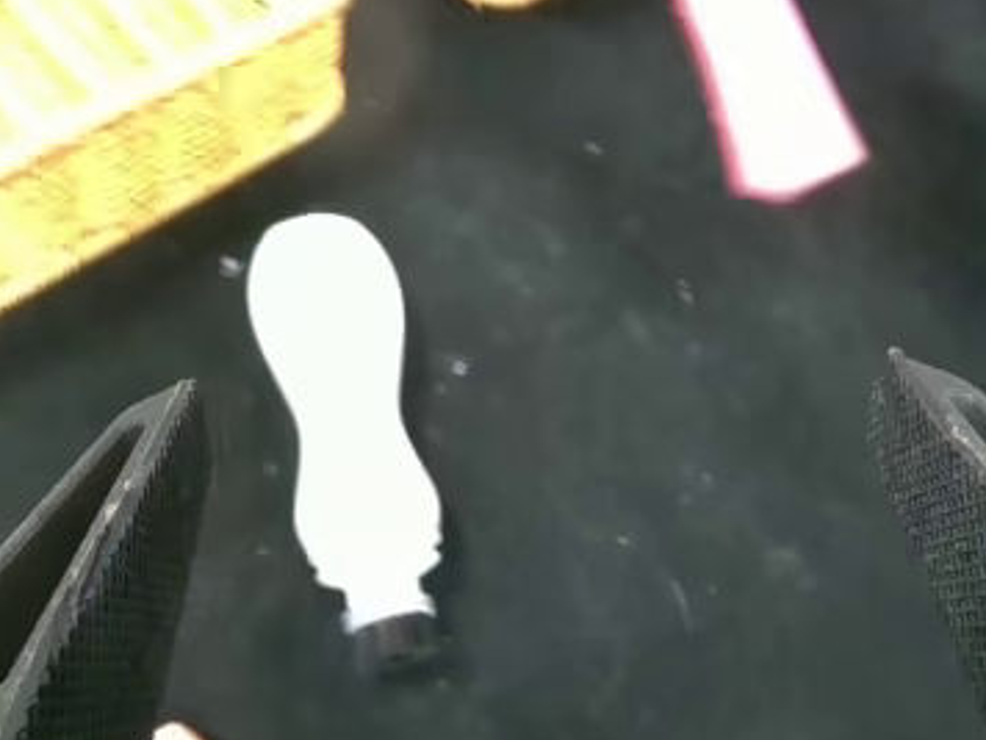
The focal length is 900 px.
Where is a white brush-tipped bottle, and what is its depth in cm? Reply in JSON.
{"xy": [328, 297], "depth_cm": 29.4}
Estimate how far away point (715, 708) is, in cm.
29.5
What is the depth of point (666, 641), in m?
0.30
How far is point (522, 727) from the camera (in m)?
0.28
